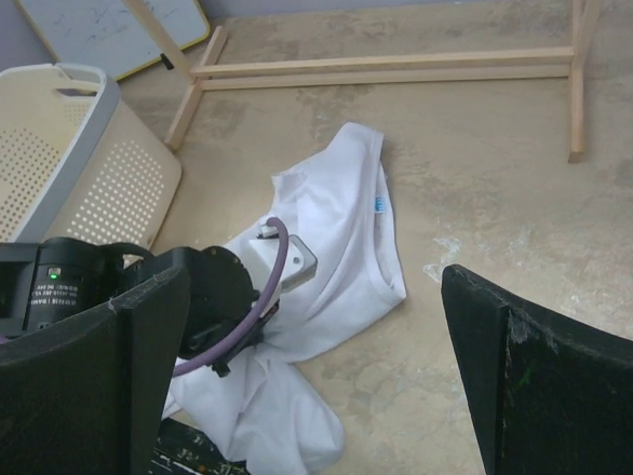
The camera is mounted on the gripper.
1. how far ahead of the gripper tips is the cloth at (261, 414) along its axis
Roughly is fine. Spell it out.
two inches
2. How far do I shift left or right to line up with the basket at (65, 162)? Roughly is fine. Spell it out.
left: eleven inches
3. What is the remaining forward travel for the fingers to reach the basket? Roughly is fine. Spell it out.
eleven inches
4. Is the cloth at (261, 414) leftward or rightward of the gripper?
left
